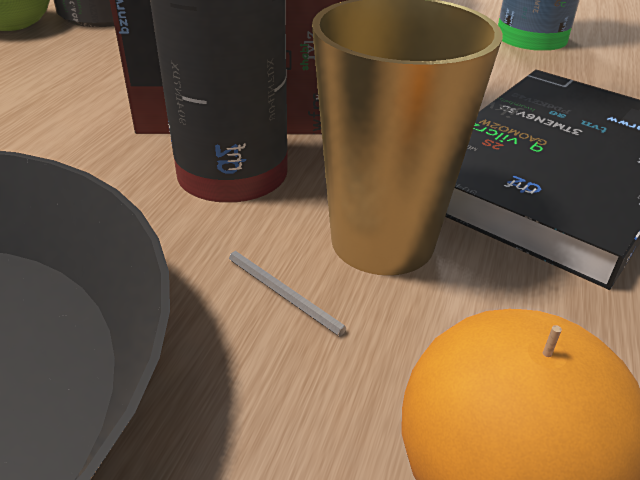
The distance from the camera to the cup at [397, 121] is 23.4 centimeters.
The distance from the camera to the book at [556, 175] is 33.0 centimeters.
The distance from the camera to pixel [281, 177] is 35.3 centimeters.
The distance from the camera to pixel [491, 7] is 60.5 centimeters.
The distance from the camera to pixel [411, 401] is 18.6 centimeters.
